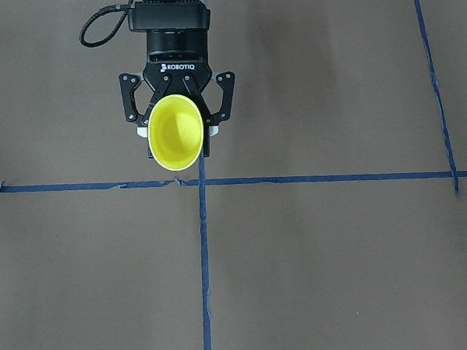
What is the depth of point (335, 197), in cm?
83.7
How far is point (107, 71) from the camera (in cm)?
90.8
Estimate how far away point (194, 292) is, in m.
0.766
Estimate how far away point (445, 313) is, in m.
0.767
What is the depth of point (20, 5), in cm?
95.4
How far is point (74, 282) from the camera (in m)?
0.763
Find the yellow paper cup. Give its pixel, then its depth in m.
(175, 132), 0.633 m
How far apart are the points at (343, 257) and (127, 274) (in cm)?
31.6
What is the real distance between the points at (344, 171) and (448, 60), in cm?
29.1
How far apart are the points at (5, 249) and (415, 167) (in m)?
0.636
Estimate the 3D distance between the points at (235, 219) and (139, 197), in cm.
15.0
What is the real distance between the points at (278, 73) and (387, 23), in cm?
22.9
